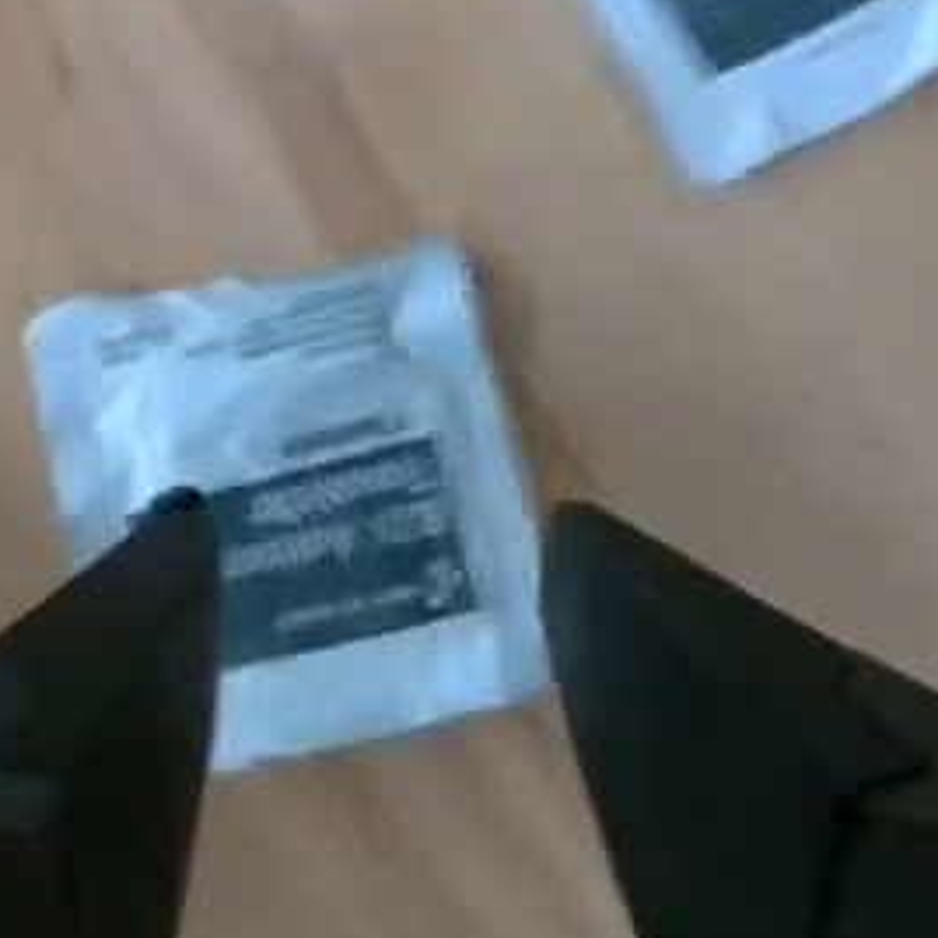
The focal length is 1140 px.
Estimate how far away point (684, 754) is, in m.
0.075
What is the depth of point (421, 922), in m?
0.126
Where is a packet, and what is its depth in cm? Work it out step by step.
Location: (292, 397)
Endpoints: (250, 286), (341, 742)
Span in the image = √((341 - 250)² + (742 - 286)²) = 465 px
True span ≈ 5.1 cm
Distance = focal length × true span / span in the image = 1140 × 5.1 / 465 = 12.5 cm
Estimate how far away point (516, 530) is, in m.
0.123
